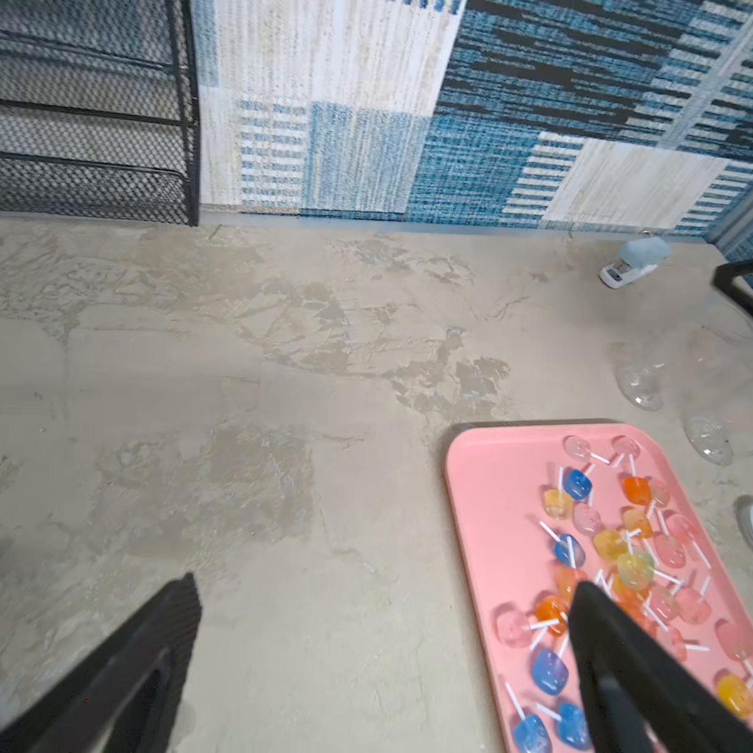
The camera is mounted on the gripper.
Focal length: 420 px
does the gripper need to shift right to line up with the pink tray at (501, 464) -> Yep
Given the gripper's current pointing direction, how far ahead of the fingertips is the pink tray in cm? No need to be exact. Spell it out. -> Twenty-two centimetres
